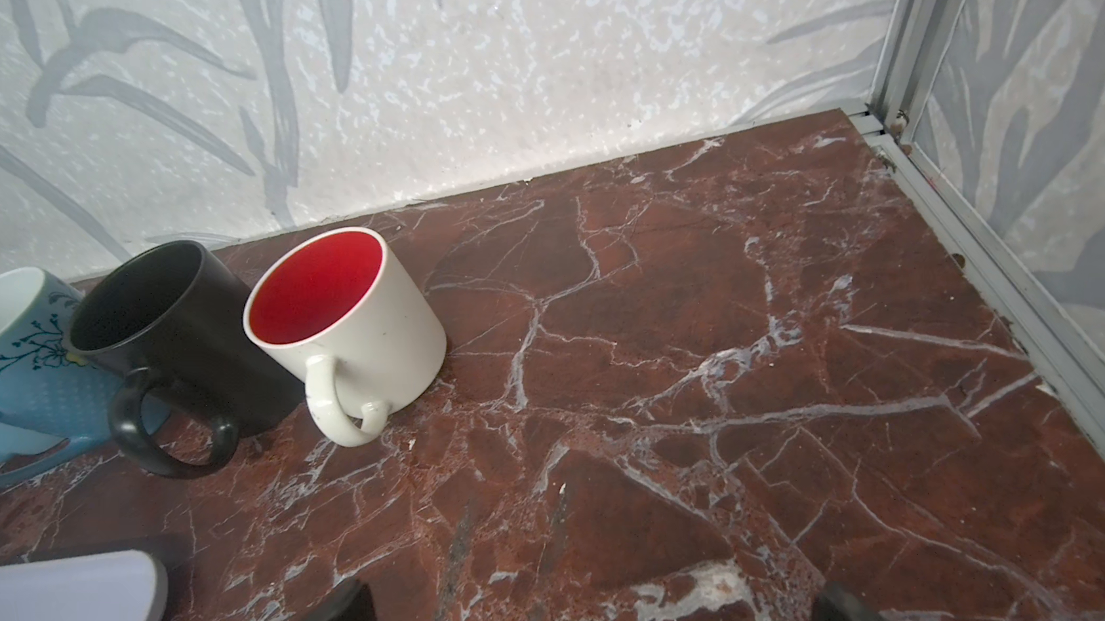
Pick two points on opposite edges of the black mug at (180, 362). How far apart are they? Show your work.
Physical size ~ 12.9 cm
Edge pixels: (125, 263), (232, 455)
Size in pixels = sqrt((232 - 125)**2 + (455 - 263)**2) = 220 px
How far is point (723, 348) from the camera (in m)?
0.265
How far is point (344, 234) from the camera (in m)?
0.273
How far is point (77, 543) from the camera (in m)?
0.283
